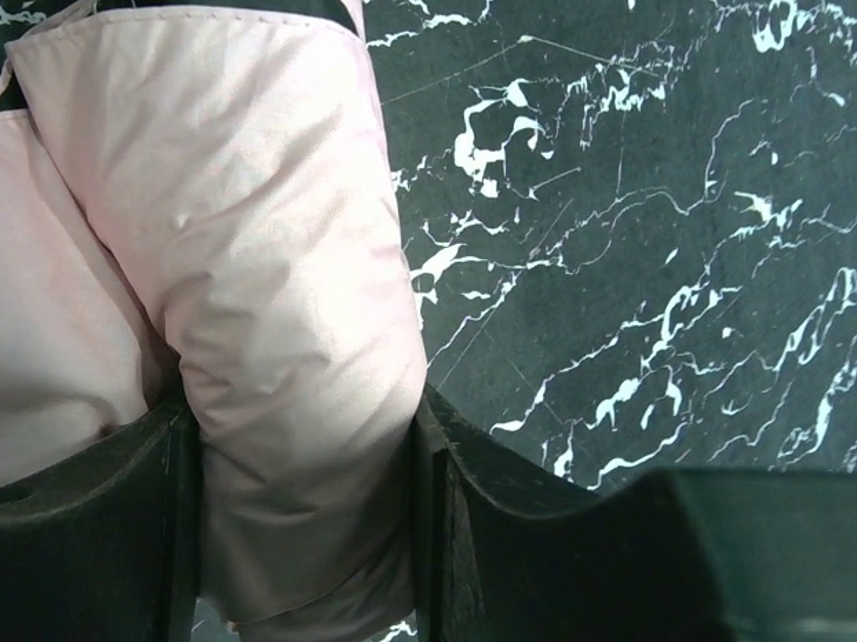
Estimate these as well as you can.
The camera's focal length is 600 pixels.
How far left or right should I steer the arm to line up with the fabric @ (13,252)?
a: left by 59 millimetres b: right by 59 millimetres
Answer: a
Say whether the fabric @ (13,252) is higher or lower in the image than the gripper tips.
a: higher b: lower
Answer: a
